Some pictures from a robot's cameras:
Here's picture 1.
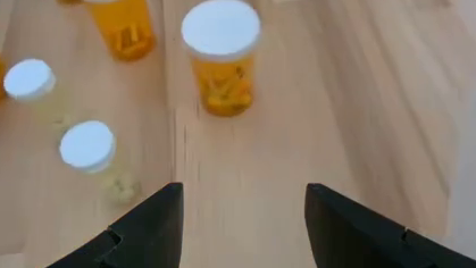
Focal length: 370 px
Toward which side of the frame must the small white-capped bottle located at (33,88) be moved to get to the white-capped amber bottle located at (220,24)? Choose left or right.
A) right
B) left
A
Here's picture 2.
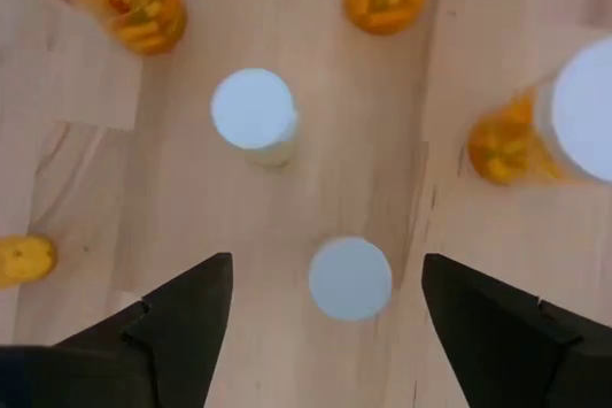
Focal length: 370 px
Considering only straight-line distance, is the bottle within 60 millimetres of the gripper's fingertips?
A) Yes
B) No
B
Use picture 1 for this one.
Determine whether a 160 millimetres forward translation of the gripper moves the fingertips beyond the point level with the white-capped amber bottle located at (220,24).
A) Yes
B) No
A
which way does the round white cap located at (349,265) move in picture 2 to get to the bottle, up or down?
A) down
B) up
B
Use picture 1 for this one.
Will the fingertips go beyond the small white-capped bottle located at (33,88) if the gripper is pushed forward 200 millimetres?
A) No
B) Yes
B
